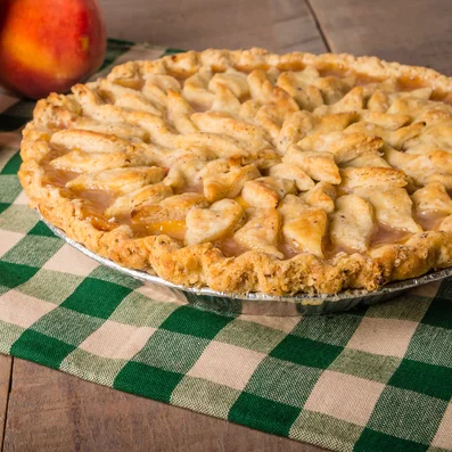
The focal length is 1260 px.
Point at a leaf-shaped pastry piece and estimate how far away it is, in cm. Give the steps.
Location: (98, 161)
Opposite edges: (50, 163), (151, 161)
Apparent size = √((151 - 50)² + (163 - 161)²) = 101 px
Real size ≈ 4.5 cm
Depth = focal length · real size / apparent size = 1260 · 4.5 / 101 = 56.1 cm
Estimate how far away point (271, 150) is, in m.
0.556
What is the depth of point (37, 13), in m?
0.685
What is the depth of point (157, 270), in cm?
48.7
